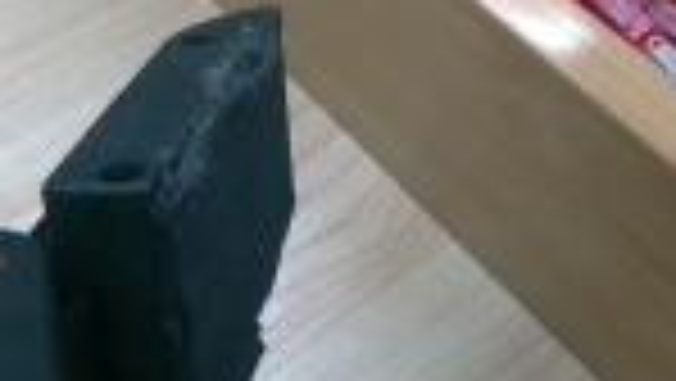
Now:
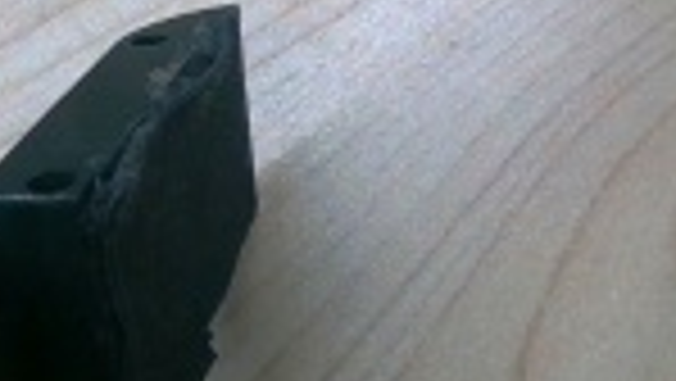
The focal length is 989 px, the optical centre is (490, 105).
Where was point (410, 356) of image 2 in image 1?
out of view
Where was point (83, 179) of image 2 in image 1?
on the gripper
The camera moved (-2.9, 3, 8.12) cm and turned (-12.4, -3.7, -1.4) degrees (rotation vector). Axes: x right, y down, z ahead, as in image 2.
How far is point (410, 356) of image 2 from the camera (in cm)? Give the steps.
Same point in image 1: out of view, so can't triangulate
Depth by eye ≈ 9.8 cm
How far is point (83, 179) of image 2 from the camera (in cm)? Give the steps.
Same point in image 1: it moves with the camera, so can't triangulate
Depth by eye ≈ 6.4 cm
